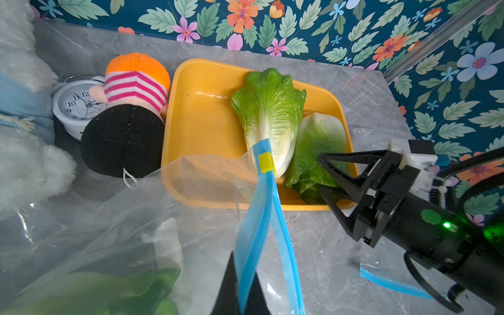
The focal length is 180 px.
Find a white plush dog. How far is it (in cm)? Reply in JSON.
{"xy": [37, 167], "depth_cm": 20.6}
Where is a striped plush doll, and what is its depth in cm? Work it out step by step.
Pixel: (121, 141)
Edge pixels: (117, 176), (132, 53)
Size in the image = sqrt((132 - 117)**2 + (176 - 53)**2) = 124 px
Real size ~ 16.4 cm
Depth = focal length * real size / size in the image = 180 * 16.4 / 124 = 23.8 cm
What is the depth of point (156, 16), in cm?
37.8
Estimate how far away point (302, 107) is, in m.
0.347
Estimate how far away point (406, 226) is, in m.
0.178
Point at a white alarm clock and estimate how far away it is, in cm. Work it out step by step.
Pixel: (76, 107)
Edge pixels: (60, 121), (97, 76)
Size in the image = sqrt((97 - 60)**2 + (121 - 76)**2) = 58 px
Real size ~ 9.1 cm
Depth = focal length * real size / size in the image = 180 * 9.1 / 58 = 28.2 cm
